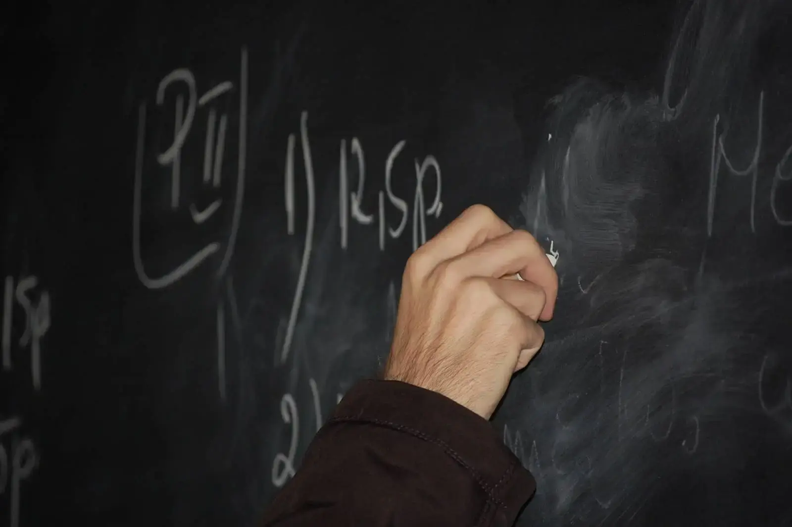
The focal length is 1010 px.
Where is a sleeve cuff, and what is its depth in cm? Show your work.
Location: (443, 434)
Endpoints: (356, 384), (535, 488)
Size in the image = √((535 − 356)² + (488 − 384)²) = 207 px
Real size ≈ 12.5 cm
Distance = focal length × real size ÷ size in the image = 1010 × 12.5 ÷ 207 = 61.0 cm
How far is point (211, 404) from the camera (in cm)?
87.3
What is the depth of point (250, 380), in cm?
86.6
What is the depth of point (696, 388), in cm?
74.4
